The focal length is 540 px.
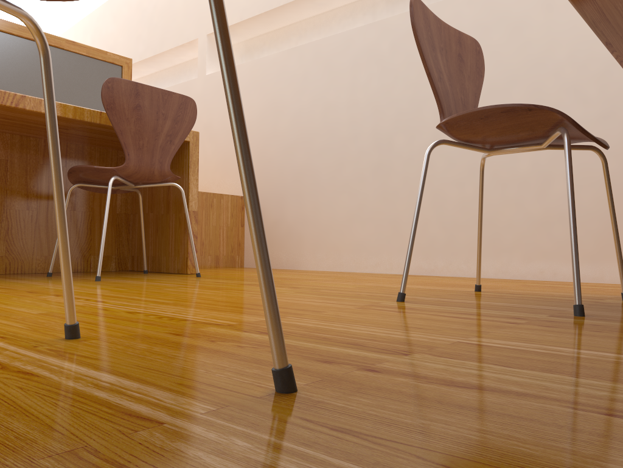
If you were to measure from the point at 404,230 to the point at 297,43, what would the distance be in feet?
4.75

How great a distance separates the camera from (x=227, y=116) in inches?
129

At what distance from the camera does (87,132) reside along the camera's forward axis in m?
2.11

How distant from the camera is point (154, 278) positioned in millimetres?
1934

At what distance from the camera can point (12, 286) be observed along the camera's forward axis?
4.96ft

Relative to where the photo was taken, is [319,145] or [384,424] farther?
[319,145]

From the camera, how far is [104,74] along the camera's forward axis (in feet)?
8.23

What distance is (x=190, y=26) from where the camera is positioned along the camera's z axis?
3.55 meters

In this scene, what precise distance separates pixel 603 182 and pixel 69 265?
1.87 metres

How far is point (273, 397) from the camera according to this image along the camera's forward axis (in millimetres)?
410

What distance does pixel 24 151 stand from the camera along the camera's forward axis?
219cm

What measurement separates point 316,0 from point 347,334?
8.64 ft

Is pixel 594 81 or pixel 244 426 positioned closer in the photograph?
pixel 244 426

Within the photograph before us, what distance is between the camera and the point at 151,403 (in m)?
0.39

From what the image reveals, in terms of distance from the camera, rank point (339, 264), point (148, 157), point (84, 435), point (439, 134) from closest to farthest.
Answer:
1. point (84, 435)
2. point (148, 157)
3. point (439, 134)
4. point (339, 264)

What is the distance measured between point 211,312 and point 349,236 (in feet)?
5.77

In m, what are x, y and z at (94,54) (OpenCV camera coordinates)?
(-0.99, -0.82, 2.46)

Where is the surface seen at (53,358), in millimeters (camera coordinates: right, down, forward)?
(-261, 125, 546)

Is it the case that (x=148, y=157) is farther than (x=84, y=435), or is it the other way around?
(x=148, y=157)

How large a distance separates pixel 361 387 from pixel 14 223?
2.12 m

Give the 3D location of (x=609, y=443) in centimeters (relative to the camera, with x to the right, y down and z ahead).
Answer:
(18, 12, 32)

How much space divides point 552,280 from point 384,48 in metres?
1.31

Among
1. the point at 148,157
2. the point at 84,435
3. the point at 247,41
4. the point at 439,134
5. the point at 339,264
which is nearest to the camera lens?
the point at 84,435
